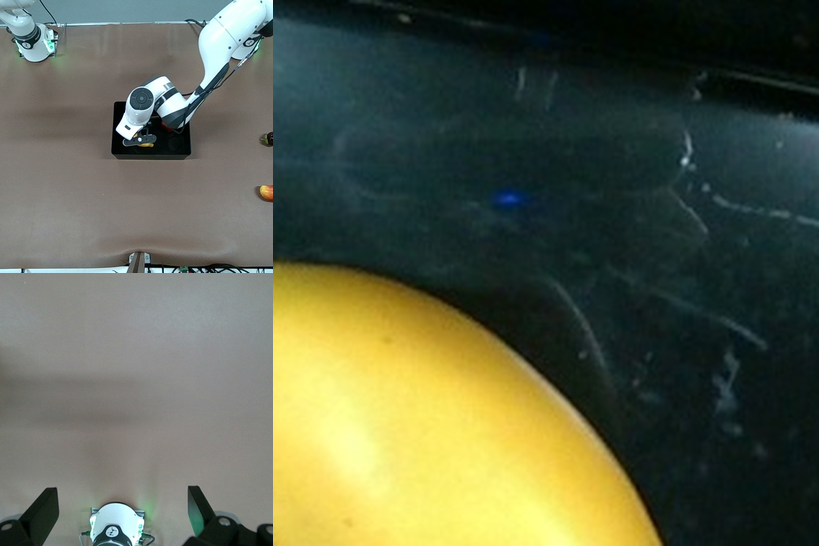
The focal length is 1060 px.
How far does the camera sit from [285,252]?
0.617ft

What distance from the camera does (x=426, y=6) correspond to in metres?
0.182

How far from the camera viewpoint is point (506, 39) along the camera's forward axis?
7.21 inches

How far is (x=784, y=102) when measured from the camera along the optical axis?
0.183 metres

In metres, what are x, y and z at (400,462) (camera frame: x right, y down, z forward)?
(-0.015, 0.020, 0.113)

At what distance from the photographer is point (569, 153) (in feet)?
0.607

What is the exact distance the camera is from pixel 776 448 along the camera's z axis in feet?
0.624

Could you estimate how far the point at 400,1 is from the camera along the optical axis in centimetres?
18.2

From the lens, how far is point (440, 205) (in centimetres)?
18.7

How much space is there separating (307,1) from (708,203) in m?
0.073

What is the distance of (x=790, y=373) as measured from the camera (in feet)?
0.618

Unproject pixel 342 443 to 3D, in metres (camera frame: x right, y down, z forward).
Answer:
(-0.022, 0.019, 0.115)

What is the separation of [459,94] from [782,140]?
55mm

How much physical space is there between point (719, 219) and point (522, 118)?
3.8cm

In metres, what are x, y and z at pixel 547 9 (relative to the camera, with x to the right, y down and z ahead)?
(0.001, -0.040, 0.171)

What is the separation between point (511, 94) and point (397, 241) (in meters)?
0.032
